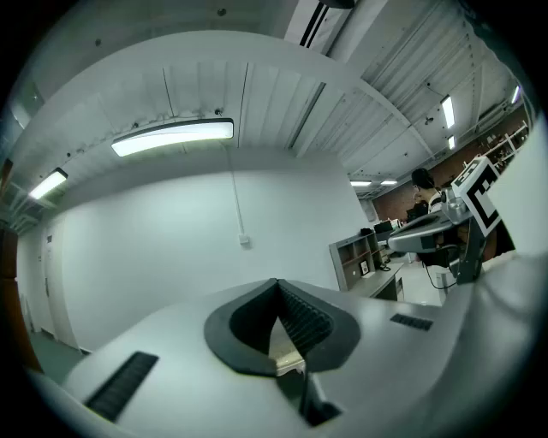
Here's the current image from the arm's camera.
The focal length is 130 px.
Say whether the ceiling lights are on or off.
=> On.
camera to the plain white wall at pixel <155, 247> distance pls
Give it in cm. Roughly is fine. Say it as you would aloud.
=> Ninety-four centimetres.
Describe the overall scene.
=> A wide-angle view shows an indoor workspace with a large plain white wall and a pale ribbed ceiling with lights. Dark gripper fingers are in the foreground above a pale surface. On the right are a shelving unit, a dark-haired person and some equipment with a black-and-white marker.
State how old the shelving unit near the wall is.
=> Can't tell from the photo.
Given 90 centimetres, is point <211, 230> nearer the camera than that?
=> No.
